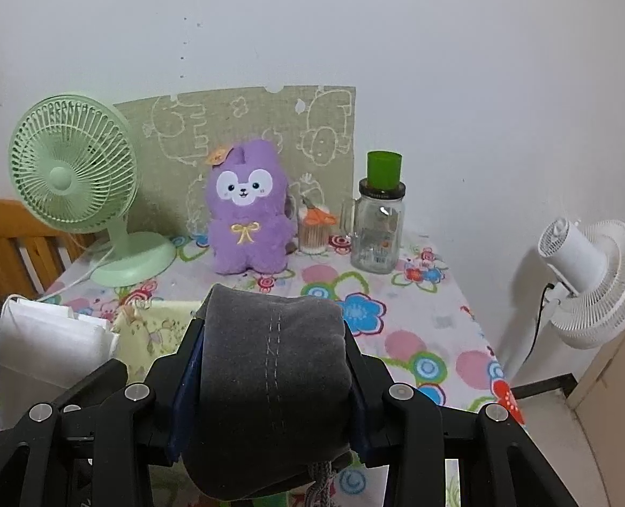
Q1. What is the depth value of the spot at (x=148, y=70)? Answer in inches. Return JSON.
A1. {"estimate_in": 18.6}

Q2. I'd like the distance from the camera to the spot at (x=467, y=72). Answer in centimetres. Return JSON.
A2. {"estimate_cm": 49.6}

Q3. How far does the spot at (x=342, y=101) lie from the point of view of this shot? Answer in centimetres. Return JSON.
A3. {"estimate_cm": 52.7}

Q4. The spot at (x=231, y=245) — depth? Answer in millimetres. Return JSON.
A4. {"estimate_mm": 499}

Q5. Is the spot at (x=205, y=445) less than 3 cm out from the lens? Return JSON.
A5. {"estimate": false}

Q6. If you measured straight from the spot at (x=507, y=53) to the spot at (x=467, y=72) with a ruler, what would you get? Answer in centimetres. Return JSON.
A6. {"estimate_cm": 11.1}

